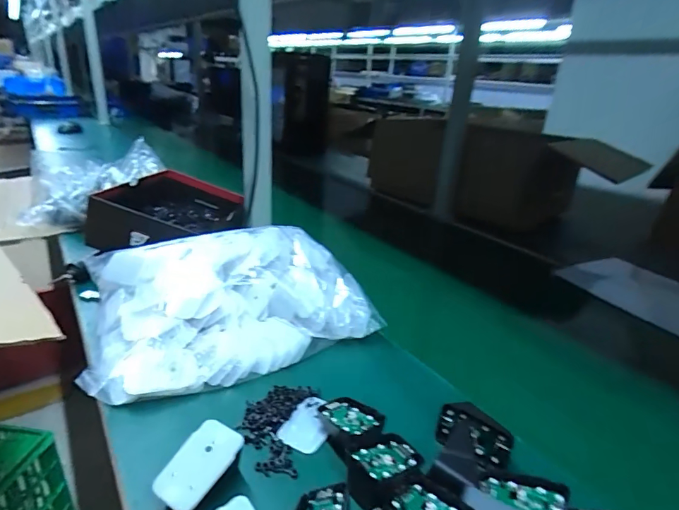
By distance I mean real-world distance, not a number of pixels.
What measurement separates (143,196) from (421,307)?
2.277 feet

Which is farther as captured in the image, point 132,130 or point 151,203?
point 132,130

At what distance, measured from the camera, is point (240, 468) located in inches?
14.76

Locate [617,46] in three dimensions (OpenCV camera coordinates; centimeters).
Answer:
(100.2, -75.0, 150.8)

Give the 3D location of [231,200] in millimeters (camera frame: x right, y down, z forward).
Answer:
(-222, -112, 855)

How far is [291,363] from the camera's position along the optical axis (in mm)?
515

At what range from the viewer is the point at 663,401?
58.1 centimetres

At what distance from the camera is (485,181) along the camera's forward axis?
1107mm

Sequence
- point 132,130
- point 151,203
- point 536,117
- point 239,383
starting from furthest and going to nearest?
point 132,130 → point 536,117 → point 151,203 → point 239,383

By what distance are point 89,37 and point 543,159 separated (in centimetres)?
231.6

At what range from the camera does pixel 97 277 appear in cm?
60.2

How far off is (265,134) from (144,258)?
2.677ft

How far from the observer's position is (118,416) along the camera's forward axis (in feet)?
1.388

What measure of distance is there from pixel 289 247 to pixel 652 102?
5.218ft

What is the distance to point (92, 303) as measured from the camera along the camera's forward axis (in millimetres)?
607

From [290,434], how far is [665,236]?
137.2 cm

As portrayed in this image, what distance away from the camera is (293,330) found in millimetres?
532

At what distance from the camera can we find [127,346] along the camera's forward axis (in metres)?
0.458

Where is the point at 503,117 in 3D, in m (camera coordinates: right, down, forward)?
(0.746, -0.624, 1.899)

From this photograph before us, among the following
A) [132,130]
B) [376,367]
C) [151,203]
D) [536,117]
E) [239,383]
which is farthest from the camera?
[132,130]

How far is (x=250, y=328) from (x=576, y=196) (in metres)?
1.213

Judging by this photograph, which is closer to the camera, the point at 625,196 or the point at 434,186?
the point at 434,186

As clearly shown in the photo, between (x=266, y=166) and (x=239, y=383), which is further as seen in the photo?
(x=266, y=166)
